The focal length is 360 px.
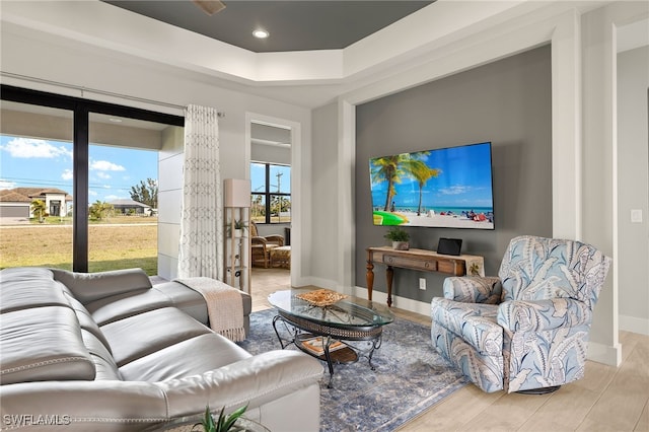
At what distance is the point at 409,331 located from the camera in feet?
11.3

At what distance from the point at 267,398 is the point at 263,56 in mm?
4225

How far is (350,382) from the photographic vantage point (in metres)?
2.44

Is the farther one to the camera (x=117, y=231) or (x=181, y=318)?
(x=117, y=231)

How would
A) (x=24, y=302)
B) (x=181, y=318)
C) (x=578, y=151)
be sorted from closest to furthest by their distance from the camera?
(x=24, y=302) < (x=181, y=318) < (x=578, y=151)

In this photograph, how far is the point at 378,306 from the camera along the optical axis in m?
2.83

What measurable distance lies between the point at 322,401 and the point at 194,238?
272 cm

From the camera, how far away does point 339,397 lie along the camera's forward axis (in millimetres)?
2262

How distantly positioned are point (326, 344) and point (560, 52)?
9.68ft

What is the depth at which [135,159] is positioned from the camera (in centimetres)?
412

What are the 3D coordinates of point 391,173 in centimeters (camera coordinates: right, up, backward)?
(79, 49, -418)

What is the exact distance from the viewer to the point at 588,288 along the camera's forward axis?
92.3 inches

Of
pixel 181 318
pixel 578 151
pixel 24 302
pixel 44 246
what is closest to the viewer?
pixel 24 302

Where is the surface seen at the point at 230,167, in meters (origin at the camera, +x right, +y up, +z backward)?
(-1.27, 0.65, -4.80)

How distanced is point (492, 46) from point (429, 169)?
1.28 metres

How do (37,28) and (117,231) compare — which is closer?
(37,28)

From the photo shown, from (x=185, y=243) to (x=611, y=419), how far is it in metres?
4.03

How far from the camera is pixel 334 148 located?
523 cm

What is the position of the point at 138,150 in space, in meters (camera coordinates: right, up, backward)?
(-2.17, 0.76, -4.15)

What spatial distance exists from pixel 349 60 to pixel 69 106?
3068 mm

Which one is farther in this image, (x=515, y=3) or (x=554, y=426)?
(x=515, y=3)

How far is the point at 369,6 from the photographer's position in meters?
3.42

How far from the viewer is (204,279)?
3.41m
